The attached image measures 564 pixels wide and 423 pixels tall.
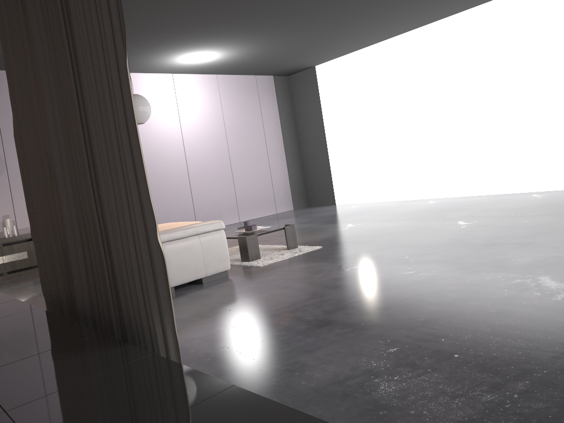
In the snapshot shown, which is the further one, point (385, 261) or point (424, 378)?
point (385, 261)

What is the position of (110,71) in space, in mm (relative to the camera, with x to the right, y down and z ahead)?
(-732, -495, 2080)

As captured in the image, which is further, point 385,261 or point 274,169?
point 274,169

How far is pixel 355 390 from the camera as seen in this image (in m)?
1.92

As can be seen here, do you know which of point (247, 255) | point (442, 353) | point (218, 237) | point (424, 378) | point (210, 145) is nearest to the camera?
point (424, 378)

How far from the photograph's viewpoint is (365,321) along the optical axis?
107 inches

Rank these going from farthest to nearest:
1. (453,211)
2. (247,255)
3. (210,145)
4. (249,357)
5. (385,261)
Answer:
(210,145) → (453,211) → (247,255) → (385,261) → (249,357)

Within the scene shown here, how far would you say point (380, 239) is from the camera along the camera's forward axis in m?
5.32

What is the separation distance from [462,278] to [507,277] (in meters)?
0.28

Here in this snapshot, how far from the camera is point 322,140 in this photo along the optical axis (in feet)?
34.7

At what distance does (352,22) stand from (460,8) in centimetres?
174

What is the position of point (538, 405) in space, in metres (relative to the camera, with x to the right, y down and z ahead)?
(0.85, 0.72, 1.62)

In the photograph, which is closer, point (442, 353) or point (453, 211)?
point (442, 353)

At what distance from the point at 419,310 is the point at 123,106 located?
6.27ft

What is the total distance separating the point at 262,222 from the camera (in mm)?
9196

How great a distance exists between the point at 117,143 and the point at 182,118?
23.5 feet

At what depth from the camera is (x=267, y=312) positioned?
10.4ft

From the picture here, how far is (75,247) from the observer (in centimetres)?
284

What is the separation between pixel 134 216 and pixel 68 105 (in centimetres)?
88

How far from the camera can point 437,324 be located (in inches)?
98.8

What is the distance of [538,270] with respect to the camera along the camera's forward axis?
3.20m

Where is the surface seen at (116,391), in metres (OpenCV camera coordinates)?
(-0.51, 0.63, 1.51)

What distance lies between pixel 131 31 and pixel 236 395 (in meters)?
5.96
